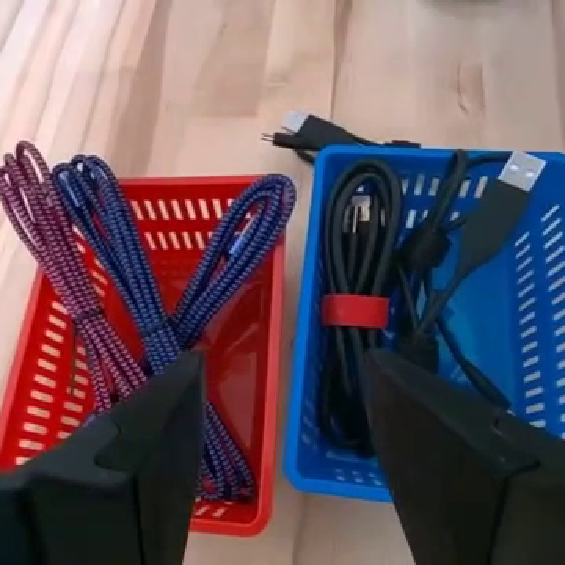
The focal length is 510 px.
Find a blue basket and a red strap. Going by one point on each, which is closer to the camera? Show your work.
Blue basket: pixel (523, 313), depth ~ 24.2 cm
Red strap: pixel (352, 311), depth ~ 21.4 cm
Compare the depths: 21.4 < 24.2
Answer: red strap
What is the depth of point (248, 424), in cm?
24.6
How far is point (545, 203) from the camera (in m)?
0.231
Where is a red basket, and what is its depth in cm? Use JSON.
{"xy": [178, 204], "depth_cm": 25.4}
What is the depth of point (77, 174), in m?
0.227
